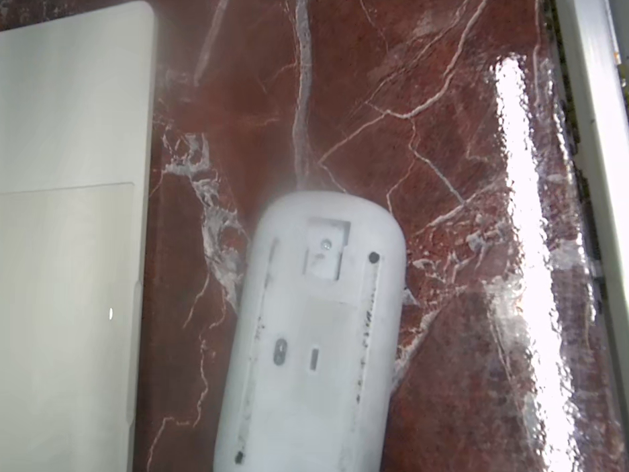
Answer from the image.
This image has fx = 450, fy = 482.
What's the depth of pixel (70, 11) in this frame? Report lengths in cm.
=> Its depth is about 22.1 cm.
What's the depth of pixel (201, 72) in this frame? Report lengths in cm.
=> Its depth is about 20.4 cm.
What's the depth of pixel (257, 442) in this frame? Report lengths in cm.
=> Its depth is about 14.3 cm.
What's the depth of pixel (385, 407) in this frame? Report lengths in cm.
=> Its depth is about 15.3 cm.
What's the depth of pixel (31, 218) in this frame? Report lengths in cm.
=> Its depth is about 19.0 cm.
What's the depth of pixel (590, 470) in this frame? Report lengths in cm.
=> Its depth is about 16.0 cm.
